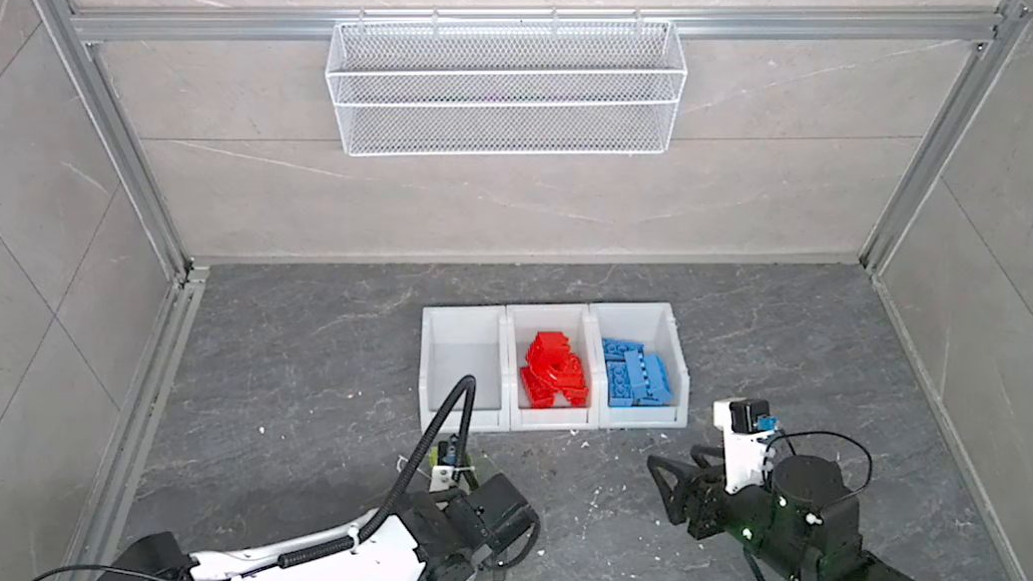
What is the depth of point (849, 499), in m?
0.615
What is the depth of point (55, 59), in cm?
93.7
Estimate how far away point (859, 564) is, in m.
0.657
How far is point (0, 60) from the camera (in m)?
0.831
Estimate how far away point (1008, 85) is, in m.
0.979
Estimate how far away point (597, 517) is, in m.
0.945
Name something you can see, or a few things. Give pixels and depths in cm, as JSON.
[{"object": "blue brick", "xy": [638, 378], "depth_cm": 101.3}, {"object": "red curved arch piece", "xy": [551, 369], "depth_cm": 101.2}, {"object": "white wire mesh basket", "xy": [392, 94], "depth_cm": 90.3}]
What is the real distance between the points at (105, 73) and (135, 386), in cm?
46.3
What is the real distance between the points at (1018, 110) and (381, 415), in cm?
94.6
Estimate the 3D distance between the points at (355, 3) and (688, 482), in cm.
70.6
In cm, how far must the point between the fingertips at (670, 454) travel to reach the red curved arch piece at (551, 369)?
23.5
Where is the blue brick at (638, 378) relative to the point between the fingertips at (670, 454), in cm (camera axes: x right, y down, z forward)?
0.0, -7.3, 18.3
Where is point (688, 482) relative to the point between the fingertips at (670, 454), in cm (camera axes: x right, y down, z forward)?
-0.6, 1.1, -9.8
